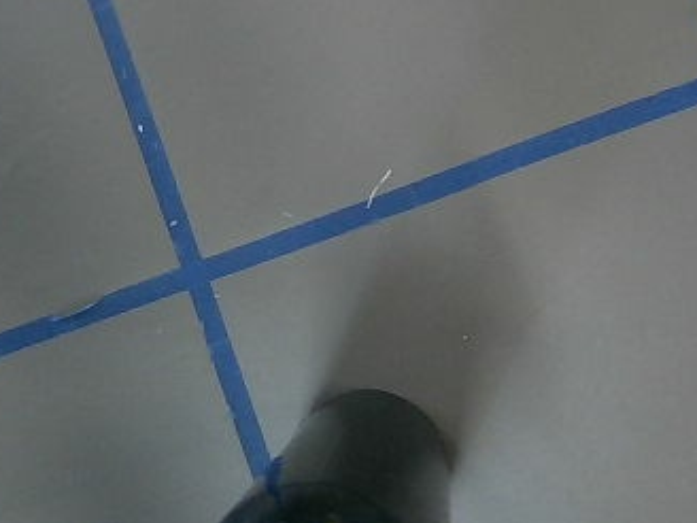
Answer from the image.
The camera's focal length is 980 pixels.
**I'd like the distance from the camera to the spot at pixel (192,492). Report lengths in meters. A rough figure will do. Answer in a sentence.**
The spot at pixel (192,492) lies at roughly 0.43 m from the camera.

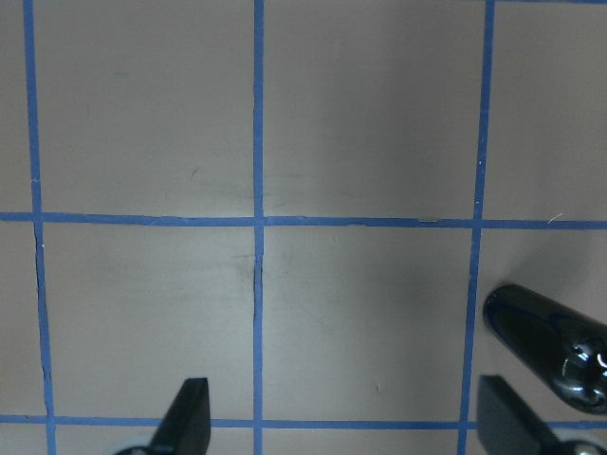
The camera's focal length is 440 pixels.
**I'd like the distance from the camera to the spot at pixel (35,348). Report lengths in meters. A rough figure will do. Answer in a sentence.**
The spot at pixel (35,348) lies at roughly 0.50 m from the camera.

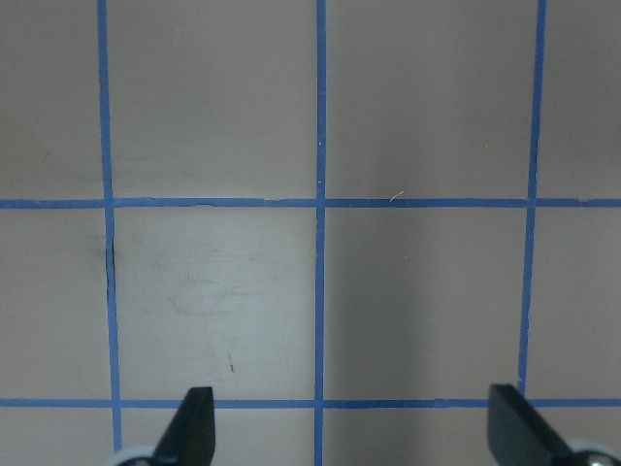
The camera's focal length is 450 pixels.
**I'd like the distance from the camera to the spot at pixel (328,206). Report lengths in meters. A rough figure will do. Answer in a sentence.**
The spot at pixel (328,206) lies at roughly 0.51 m from the camera.

